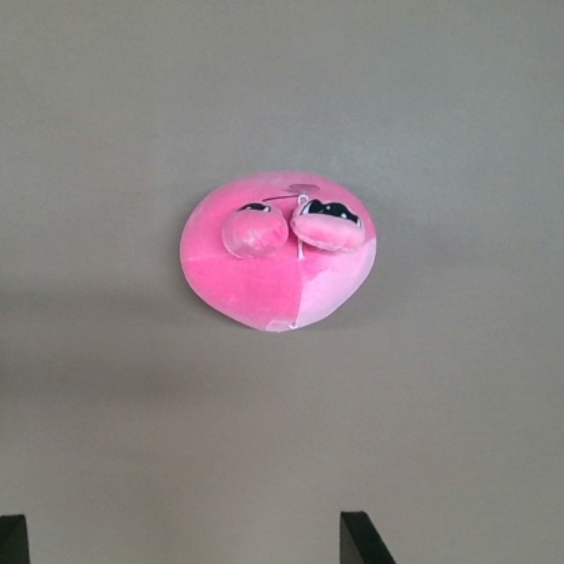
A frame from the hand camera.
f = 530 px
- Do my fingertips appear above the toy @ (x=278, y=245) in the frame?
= no
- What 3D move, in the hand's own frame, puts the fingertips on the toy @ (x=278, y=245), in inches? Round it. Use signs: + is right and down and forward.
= (2, -4, 10)
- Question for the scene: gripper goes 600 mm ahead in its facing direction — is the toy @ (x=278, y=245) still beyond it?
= no
